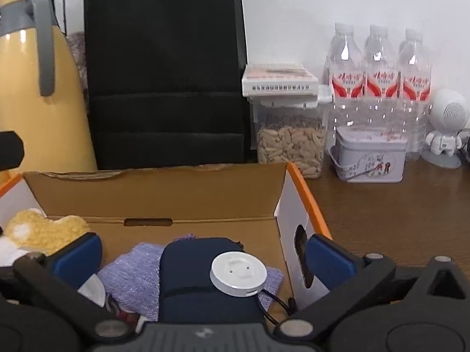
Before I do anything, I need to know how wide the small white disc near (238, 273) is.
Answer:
39 mm
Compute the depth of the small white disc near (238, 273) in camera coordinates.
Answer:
211 mm
